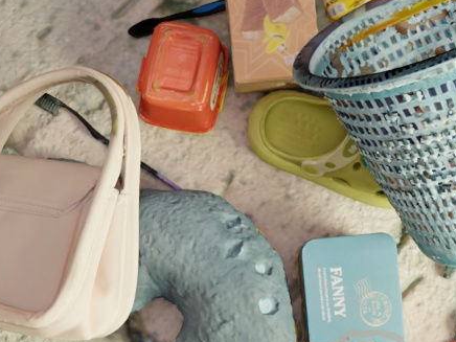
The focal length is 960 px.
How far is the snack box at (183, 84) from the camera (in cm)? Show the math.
Edge pixels: (181, 22), (181, 131)
Actual span parallel to the image plane: about 10.0 cm
Span in the image = 131 - 22 = 109 px
Depth = focal length * actual span / span in the image = 960 * 10.0 / 109 = 88.1 cm
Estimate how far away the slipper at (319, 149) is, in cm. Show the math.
Edge pixels: (250, 146), (391, 205)
Actual span parallel to the image plane: about 14.0 cm
Span in the image = sqrt((391 - 250)^2 + (205 - 146)^2) = 153 px
Depth = focal length * actual span / span in the image = 960 * 14.0 / 153 = 87.8 cm
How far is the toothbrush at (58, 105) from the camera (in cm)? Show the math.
Edge pixels: (37, 98), (178, 186)
Actual span parallel to the image plane: about 15.4 cm
Span in the image = sqrt((178 - 37)^2 + (186 - 98)^2) = 166 px
Depth = focal length * actual span / span in the image = 960 * 15.4 / 166 = 89.1 cm
